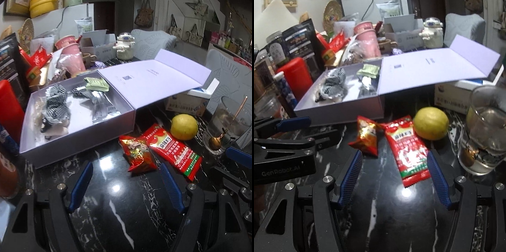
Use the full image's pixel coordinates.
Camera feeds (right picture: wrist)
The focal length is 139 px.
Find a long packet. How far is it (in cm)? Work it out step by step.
Location: (408, 150)
Edges: (393, 155), (423, 142)
Size in pixels = sqrt((423 - 393)**2 + (155 - 142)**2) = 33 px
Physical size ~ 5.3 cm
Depth = focal length * physical size / size in pixels = 139 * 5.3 / 33 = 22.3 cm
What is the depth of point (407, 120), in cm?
27.3
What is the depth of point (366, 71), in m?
0.34
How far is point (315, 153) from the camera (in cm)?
10.7
